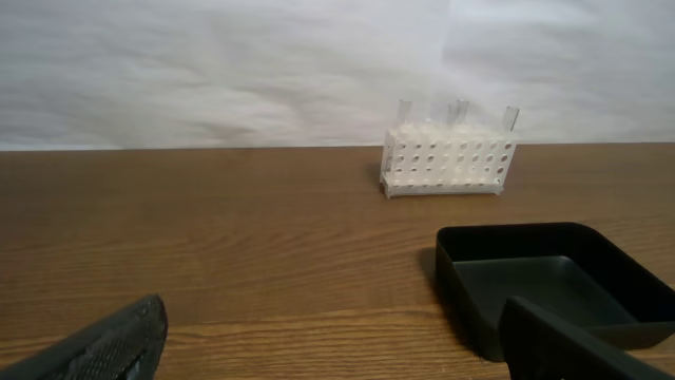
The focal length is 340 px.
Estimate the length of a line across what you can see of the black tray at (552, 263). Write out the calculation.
Physical span ≈ 18.8 cm
Edge pixels: (447, 295), (667, 286)
Apparent span = √((667 - 447)² + (295 - 286)²) = 220 px
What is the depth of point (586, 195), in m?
0.525
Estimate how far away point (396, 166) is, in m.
0.467
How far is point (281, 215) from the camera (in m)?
0.443
